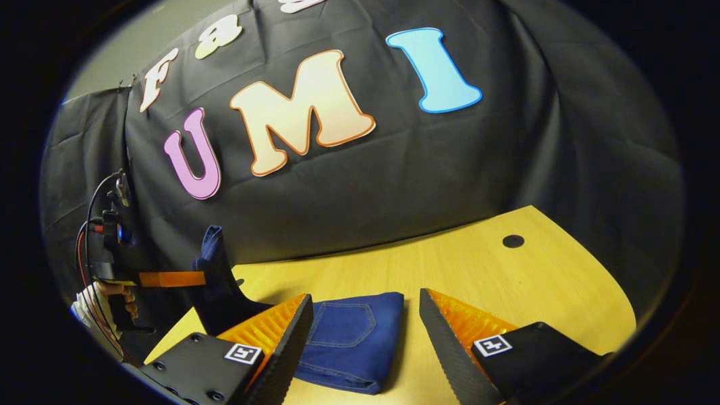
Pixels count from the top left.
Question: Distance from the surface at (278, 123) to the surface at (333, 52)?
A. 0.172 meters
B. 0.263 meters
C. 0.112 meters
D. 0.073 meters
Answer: B

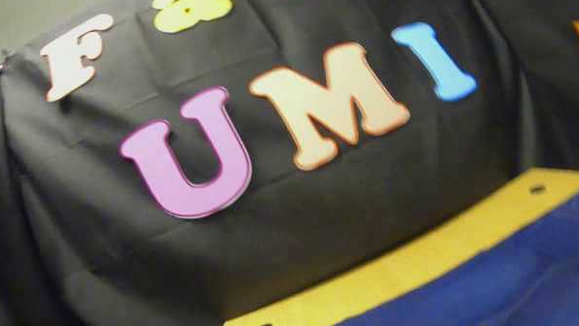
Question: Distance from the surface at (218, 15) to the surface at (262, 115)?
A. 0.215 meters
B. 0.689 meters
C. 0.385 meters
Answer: C

